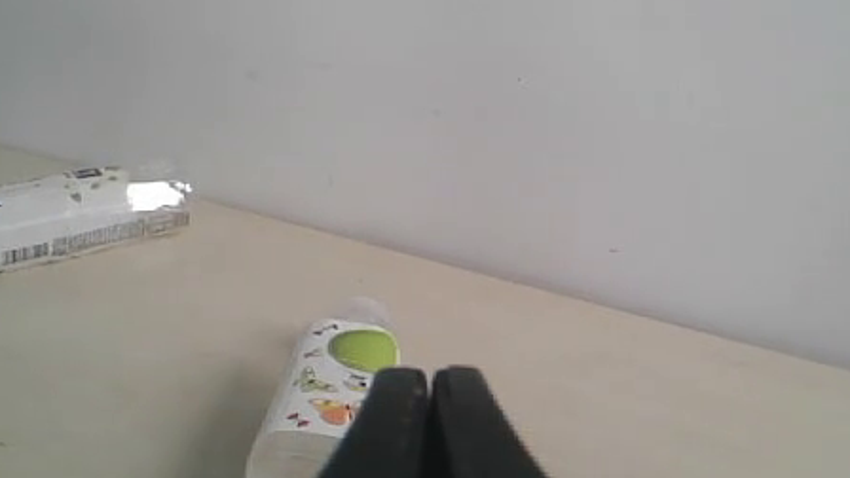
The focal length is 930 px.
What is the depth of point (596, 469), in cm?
53.7
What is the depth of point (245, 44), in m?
0.78
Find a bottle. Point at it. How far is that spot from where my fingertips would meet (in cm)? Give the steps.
Where the fingertips would meet: pixel (420, 422), depth ≈ 12.0 cm
Bottle: pixel (12, 226), depth ≈ 67.3 cm
Ahead = object depth − fingertip depth = 67.3 − 12.0 = 55.3 cm
Right of the fingertips ≈ -29.4 cm
Down from the fingertips ≈ 0.5 cm
Straight-line distance = √(ahead² + right² + down²) = √(55.3² + (-29.4)² + 0.5²) = 62.6 cm
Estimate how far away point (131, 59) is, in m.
0.83
